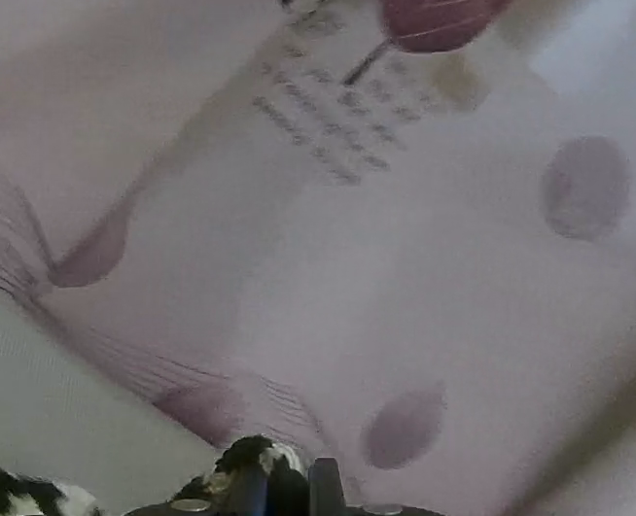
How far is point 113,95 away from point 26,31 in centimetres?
7.2

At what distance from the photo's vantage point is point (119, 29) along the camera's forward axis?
16.61 inches

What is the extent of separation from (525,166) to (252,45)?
199 millimetres

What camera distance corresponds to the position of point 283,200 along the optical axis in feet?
1.431

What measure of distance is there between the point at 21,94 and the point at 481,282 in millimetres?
338

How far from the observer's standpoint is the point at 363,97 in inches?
15.85

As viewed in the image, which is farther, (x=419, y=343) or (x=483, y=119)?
(x=419, y=343)

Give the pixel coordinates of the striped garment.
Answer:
[31,498]

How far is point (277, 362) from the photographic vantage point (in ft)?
1.650

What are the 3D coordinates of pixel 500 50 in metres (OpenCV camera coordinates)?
(0.110, -0.127, 0.418)

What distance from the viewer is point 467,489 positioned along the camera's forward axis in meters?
0.571

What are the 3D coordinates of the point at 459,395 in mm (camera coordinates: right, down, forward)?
(108, 104, 539)

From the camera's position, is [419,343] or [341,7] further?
[419,343]

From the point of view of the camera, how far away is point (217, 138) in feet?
1.349

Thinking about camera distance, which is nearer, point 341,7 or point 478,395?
point 341,7

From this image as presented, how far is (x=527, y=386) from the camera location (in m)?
0.545

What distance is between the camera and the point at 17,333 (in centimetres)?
43.5

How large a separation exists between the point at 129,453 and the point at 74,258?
13.1 cm
